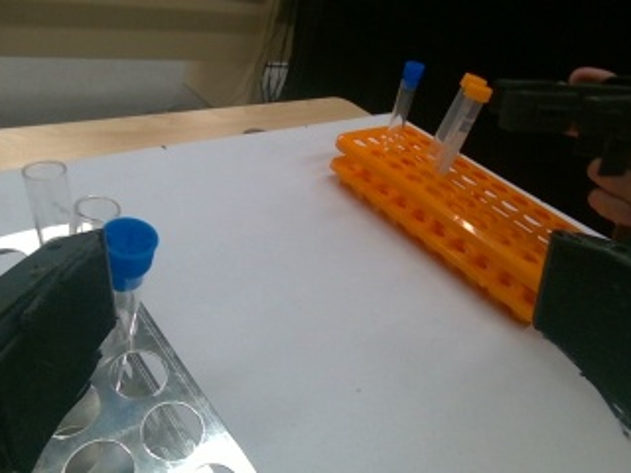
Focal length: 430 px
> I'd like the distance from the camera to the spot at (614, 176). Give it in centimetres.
Looks like 30.5 cm.
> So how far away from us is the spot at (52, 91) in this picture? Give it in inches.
It's about 70.2 in away.
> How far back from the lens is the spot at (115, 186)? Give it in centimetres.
The depth is 33.1 cm.
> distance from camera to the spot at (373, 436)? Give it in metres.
Around 0.236 m.
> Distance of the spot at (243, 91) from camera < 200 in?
yes
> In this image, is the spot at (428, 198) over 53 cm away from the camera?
no
